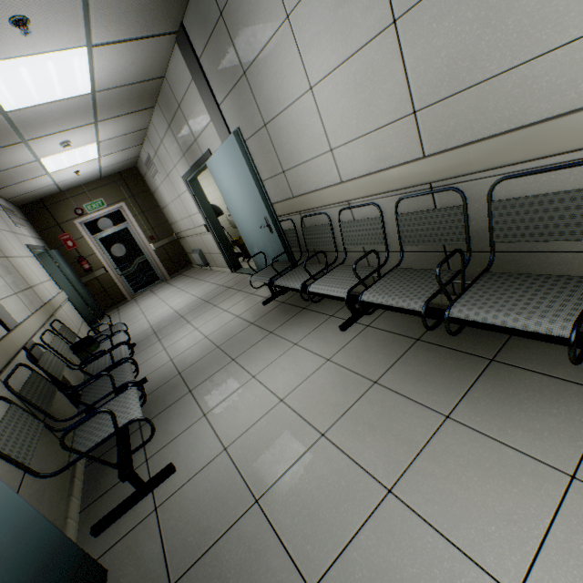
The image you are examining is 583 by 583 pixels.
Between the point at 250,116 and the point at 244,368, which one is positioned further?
the point at 250,116

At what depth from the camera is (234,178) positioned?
12.5 ft

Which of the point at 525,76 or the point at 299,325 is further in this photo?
the point at 299,325

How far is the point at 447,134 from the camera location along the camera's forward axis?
5.79ft

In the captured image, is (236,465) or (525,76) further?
(236,465)

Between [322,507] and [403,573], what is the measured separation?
413 mm

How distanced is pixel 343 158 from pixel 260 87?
1.17 m

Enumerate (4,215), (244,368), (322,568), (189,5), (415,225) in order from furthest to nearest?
(4,215) > (189,5) > (244,368) > (415,225) > (322,568)

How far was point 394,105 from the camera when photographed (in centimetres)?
192

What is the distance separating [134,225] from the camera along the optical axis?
853cm

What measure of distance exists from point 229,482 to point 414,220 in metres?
2.15

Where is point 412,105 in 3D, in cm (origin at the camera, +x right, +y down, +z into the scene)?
(76, -117, 183)

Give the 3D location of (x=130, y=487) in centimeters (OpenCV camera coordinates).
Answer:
(-112, 136, 202)

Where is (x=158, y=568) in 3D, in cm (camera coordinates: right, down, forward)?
(-67, 139, 146)

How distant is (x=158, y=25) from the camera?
3.08 meters

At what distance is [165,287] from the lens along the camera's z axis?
27.3 feet

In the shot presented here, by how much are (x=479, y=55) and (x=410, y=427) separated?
1959mm

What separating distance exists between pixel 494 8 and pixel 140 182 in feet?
29.9

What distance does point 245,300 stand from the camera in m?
4.56

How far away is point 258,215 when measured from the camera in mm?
3785

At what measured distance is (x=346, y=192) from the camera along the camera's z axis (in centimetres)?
259

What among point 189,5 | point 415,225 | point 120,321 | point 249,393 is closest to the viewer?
point 415,225

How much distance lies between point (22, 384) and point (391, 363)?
2.94 metres
